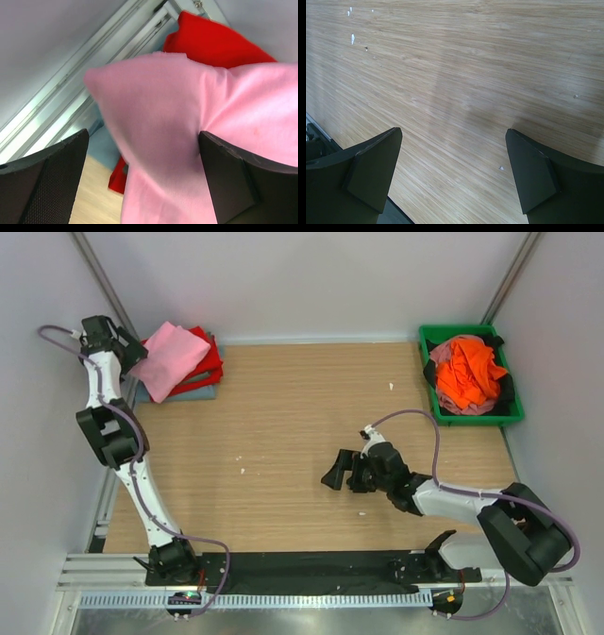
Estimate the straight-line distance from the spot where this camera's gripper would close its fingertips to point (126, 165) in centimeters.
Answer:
7.2

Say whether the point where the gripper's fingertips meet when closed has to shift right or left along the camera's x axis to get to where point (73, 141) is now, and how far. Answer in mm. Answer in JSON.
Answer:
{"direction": "left", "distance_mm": 47}

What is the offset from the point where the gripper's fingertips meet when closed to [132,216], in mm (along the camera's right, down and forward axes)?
(-10, 67, 2)

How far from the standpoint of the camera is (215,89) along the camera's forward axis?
0.146 m

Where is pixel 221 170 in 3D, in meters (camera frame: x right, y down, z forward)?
(0.043, 0.034, 0.108)

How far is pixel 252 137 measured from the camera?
156mm

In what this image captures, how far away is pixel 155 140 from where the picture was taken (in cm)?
14.0

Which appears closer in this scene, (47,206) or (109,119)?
(47,206)

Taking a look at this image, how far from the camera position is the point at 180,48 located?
162 millimetres

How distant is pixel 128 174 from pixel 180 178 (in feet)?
0.138

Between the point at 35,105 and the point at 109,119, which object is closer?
the point at 109,119

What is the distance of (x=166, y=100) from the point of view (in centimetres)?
14.0

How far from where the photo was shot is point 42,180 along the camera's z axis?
0.083m

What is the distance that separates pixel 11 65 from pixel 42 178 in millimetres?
169

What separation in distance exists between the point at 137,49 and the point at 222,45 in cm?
10.9

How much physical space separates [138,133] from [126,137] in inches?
0.40

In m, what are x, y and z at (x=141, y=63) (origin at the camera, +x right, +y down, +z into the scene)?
(-0.006, -0.038, 0.141)

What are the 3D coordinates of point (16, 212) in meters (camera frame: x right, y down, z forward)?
(-0.050, 0.037, 0.068)

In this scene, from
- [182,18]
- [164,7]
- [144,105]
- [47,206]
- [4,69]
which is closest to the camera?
[47,206]

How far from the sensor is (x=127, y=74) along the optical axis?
0.138m

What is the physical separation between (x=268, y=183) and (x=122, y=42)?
0.704ft

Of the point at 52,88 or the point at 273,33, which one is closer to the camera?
the point at 52,88

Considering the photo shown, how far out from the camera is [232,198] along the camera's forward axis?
0.096 m

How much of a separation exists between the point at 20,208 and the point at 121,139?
0.260 ft

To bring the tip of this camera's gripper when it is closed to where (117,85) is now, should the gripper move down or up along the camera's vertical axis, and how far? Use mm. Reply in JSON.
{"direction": "up", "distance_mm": 39}

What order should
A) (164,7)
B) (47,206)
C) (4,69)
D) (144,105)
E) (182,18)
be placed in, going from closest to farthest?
(47,206) < (144,105) < (182,18) < (4,69) < (164,7)

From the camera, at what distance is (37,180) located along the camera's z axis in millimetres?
80
